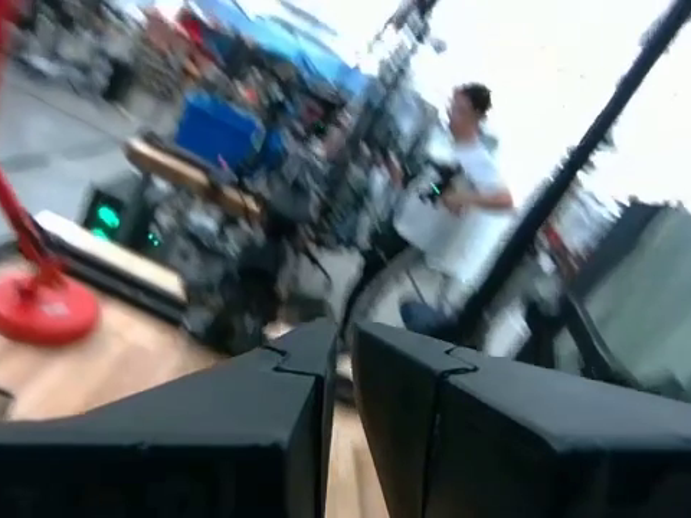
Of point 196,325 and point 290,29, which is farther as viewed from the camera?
point 290,29

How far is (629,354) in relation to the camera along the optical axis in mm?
2543

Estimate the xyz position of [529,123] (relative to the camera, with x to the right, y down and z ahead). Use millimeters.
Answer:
(1543, -1152, 4083)

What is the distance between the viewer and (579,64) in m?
3.952

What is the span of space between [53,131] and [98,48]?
1537mm

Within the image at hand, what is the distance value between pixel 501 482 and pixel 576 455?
0.013 metres

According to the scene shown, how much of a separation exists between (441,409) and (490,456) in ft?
0.037

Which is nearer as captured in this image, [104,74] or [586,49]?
[586,49]

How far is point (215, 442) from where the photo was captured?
0.036 m

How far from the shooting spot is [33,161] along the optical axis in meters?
2.836

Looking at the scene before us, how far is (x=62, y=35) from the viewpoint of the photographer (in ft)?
14.308

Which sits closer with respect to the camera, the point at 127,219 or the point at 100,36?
the point at 127,219

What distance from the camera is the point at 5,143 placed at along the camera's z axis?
287.8 cm

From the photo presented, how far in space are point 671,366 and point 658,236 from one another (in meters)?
0.781

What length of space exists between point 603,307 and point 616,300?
3.18 inches

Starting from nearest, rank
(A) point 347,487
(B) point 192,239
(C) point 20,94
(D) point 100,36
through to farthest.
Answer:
(A) point 347,487 < (B) point 192,239 < (C) point 20,94 < (D) point 100,36

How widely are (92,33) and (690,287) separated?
17.330 feet

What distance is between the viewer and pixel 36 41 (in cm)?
428.5

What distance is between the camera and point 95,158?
11.281 feet

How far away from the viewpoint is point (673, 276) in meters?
2.582

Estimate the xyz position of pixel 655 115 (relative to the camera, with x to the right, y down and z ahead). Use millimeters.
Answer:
(2363, -1096, 3754)

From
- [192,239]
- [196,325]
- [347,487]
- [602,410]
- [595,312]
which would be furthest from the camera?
[595,312]

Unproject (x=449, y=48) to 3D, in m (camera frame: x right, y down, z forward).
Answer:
(0.892, -1.825, 4.118)
